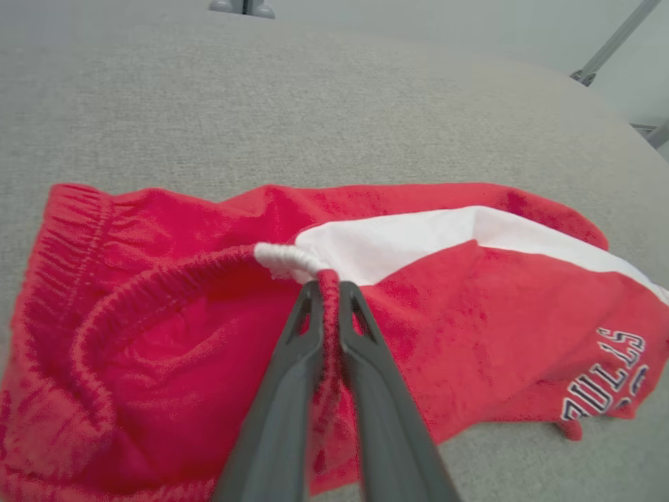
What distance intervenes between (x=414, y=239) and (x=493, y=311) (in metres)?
0.046

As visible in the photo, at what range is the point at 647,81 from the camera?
115.7 cm

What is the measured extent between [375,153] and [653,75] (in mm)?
1508

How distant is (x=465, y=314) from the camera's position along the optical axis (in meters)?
0.142

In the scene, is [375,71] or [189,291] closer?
[189,291]

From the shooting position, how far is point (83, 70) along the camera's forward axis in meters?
0.204

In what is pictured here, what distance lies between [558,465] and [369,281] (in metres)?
0.138

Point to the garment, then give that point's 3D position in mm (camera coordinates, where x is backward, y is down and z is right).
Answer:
(171, 348), at (-126, 37, -61)

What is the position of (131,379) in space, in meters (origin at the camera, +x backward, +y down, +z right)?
(-0.116, 0.045, -0.071)

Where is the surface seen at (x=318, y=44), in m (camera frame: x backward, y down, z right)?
(-0.312, -0.186, -0.015)

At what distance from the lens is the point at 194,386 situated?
0.390 feet

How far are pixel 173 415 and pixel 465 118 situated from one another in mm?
311

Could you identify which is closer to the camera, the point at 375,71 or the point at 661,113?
the point at 375,71

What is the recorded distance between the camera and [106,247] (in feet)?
0.444

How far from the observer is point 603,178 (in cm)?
33.1

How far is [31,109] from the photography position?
0.175m

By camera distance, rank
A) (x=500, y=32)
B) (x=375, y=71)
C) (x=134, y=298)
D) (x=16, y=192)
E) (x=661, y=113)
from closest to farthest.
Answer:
(x=134, y=298) → (x=16, y=192) → (x=375, y=71) → (x=500, y=32) → (x=661, y=113)

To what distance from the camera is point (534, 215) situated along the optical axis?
21.0 cm
